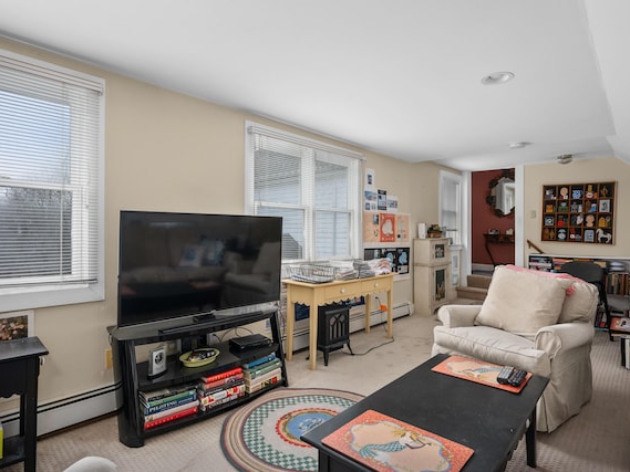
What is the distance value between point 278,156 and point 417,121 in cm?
132

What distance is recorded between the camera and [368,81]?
2.44m

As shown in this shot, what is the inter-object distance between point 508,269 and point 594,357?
1.60 m

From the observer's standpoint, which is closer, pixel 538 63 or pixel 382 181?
pixel 538 63

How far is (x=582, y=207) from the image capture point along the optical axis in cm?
484

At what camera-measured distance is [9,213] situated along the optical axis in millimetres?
2008

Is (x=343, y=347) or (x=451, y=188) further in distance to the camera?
(x=451, y=188)

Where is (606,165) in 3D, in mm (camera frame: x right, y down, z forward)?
(3868, -941, 4701)

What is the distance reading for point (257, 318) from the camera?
263cm

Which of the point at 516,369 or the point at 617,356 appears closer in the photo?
the point at 516,369

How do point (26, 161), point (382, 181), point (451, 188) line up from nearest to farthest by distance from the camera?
point (26, 161)
point (382, 181)
point (451, 188)

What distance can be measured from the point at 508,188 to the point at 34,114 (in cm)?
748

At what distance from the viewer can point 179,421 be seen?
2.17 m

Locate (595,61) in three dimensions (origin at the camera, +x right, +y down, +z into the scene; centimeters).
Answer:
(162, -101, 205)

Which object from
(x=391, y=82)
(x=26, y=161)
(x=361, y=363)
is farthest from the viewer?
(x=361, y=363)

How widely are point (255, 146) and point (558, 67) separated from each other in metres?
2.25

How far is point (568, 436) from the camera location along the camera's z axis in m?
2.06

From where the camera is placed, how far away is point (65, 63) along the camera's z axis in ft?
7.18

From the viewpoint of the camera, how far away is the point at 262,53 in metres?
2.09

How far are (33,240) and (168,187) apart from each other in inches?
33.4

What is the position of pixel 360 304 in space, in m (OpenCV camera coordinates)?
(0.54, 0.81, 4.22)

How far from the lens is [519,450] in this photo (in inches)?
77.1

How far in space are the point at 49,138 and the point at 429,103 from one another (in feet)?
8.53
